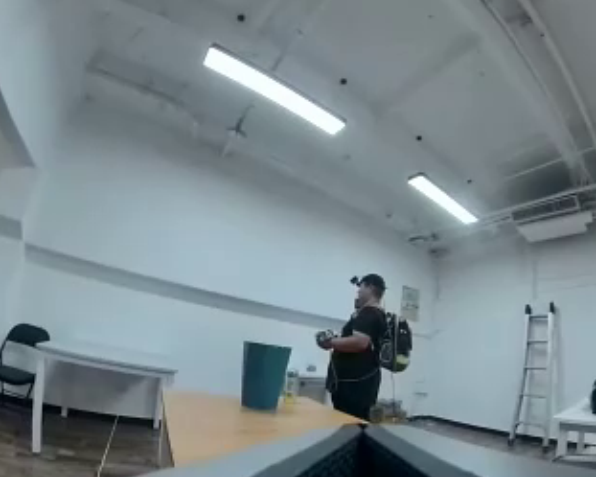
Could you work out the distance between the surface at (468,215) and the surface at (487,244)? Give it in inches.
57.1in
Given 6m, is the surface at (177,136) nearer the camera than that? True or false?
true
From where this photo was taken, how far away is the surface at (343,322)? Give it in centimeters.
362.5cm
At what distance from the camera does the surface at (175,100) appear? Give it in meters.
2.785m
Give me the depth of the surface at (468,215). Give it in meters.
3.072m
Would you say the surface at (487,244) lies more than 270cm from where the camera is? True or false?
true
